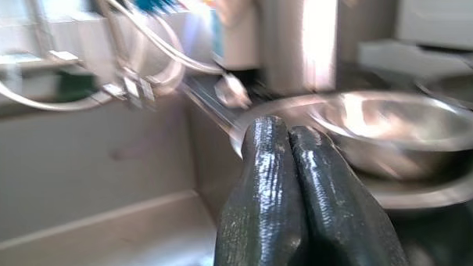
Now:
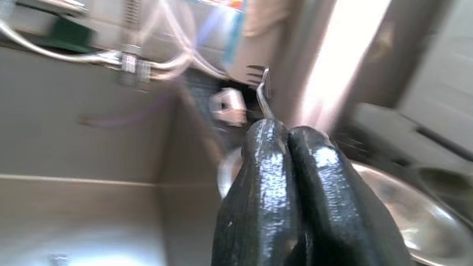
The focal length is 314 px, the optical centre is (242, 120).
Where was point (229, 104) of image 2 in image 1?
[232, 92]
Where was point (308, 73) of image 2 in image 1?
[290, 38]
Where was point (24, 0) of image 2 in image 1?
[28, 71]
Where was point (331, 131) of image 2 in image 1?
[332, 82]
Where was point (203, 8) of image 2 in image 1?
[179, 18]
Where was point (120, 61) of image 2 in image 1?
[123, 91]
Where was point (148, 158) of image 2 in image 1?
[181, 169]
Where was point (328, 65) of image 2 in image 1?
[306, 24]
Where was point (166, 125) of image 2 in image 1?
[187, 134]
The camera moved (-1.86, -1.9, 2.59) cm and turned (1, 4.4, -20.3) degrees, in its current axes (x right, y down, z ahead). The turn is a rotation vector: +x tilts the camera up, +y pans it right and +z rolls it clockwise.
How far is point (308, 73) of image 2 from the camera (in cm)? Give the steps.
Same point in image 1: (290, 38)
Lens distortion: small
Without the rotation = (290, 38) rotated by (-1, -4.4, 20.3) degrees = (290, 62)
Parallax in x = 290 − 308 = -18 px
Pixels from centre = 290 − 242 = 48 px
Depth = (focal length × move right − pixels from centre × move ahead) / parallax = (314 × (-1.86) − 48 × 2.59) / (-18) = (-584.04 − 124.32) / (-18) = -708.36 / (-18) = 39.4 cm
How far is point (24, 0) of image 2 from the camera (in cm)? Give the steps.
Same point in image 1: (28, 71)
Lens distortion: small
Without the rotation = (28, 71) rotated by (-1, -4.4, 20.3) degrees = (24, -5)
Parallax in y = -5 − 0 = -5 px, too small to triangulate
Estimated depth ≈ 42.2 cm
